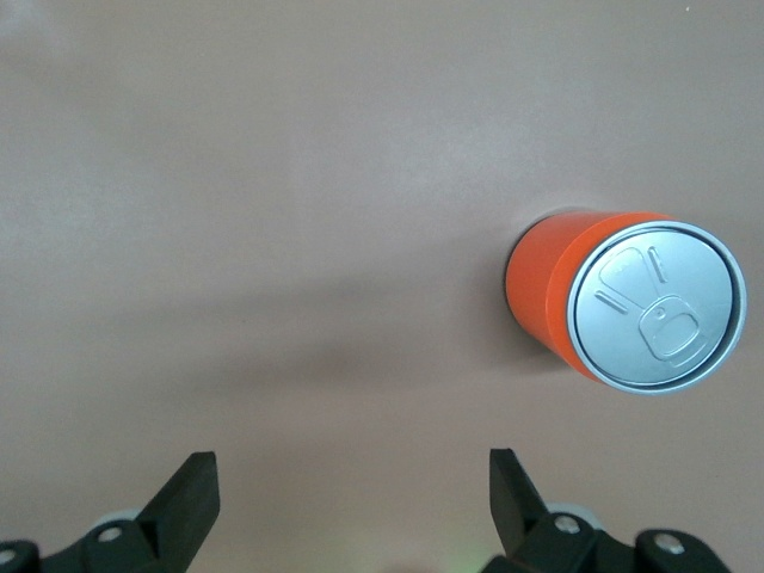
Q: Can you tell me how I should move the hand, sideways, vertically and forward or back, to get to the grey pull-tab lid? [millimetres]
A: right 265, up 15, forward 261
